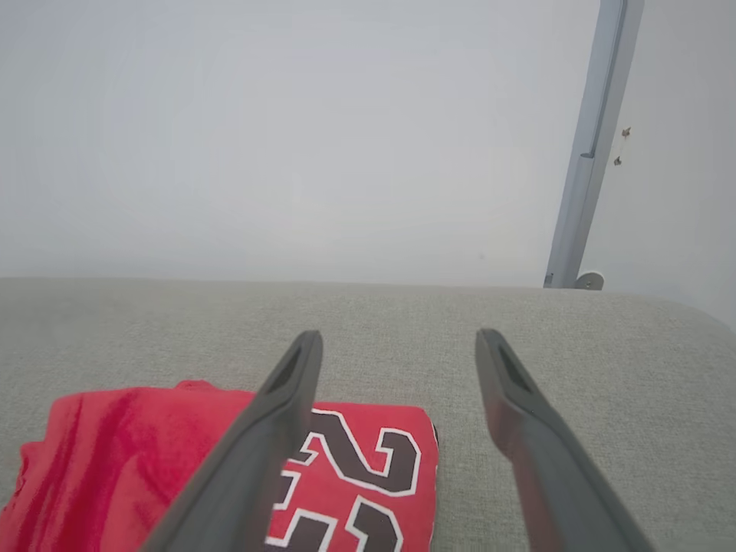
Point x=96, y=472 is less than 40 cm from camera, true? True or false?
true
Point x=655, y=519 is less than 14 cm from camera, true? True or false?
false
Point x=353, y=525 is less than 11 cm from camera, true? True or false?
false
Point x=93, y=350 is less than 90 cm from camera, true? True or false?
true
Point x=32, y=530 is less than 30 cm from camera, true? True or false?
true
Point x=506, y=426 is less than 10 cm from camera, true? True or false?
true
